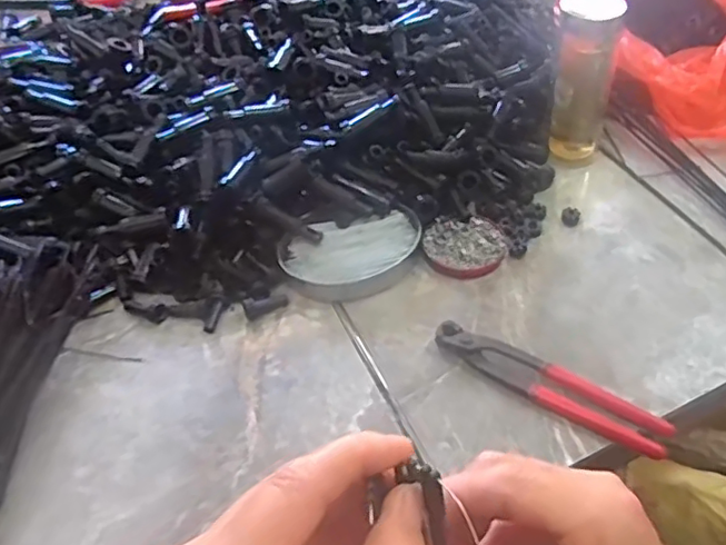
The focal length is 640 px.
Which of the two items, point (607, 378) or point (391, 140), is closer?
point (607, 378)

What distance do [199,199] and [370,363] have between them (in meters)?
0.236

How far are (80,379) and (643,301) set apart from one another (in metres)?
0.483

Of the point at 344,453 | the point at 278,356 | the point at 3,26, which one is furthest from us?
the point at 3,26

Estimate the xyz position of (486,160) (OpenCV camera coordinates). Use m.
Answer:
(0.127, -0.111, 0.627)

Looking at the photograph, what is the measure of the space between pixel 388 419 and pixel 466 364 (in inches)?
3.13

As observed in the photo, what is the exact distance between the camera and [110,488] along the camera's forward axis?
47.9 cm

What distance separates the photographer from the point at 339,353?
1.800ft

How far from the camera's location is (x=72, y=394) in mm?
538

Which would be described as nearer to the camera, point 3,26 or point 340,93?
point 340,93

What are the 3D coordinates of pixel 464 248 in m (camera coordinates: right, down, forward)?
(0.102, -0.023, 0.610)

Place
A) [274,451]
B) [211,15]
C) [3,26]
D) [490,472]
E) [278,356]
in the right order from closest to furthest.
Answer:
[490,472]
[274,451]
[278,356]
[211,15]
[3,26]

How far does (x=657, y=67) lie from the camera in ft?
2.288

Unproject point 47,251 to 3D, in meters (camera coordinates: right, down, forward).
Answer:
(-0.273, -0.017, 0.613)

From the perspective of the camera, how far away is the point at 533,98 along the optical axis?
2.377ft

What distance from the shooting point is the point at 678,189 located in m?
0.645

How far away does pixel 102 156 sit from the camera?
66.3 centimetres

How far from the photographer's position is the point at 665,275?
0.573 meters

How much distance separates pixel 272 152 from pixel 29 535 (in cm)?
37.6

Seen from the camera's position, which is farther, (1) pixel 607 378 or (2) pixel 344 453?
(1) pixel 607 378

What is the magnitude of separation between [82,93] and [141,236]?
0.219 m

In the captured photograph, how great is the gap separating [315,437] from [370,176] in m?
0.272

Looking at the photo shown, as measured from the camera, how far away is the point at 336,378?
1.738 feet
